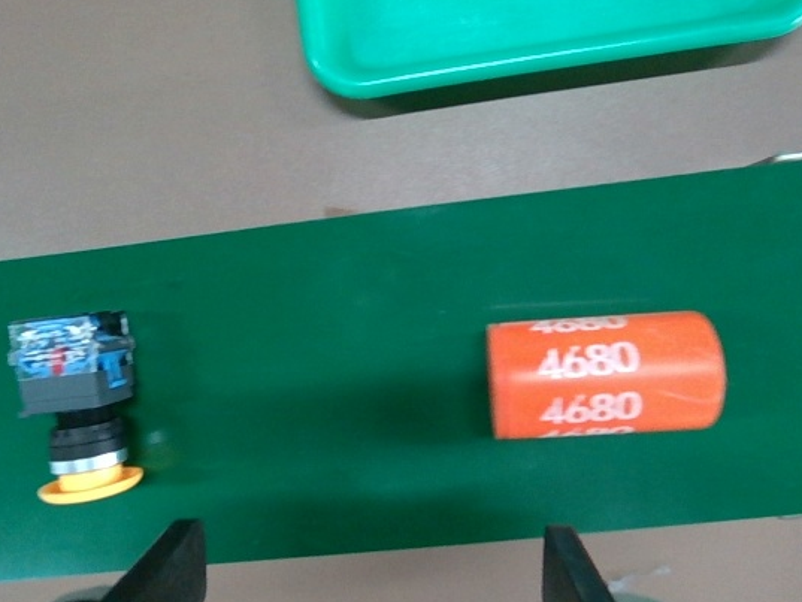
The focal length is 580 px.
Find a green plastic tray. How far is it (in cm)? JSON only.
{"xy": [386, 29], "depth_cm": 30.7}
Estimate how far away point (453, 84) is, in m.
0.29
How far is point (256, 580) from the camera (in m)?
0.34
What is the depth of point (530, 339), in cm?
21.4
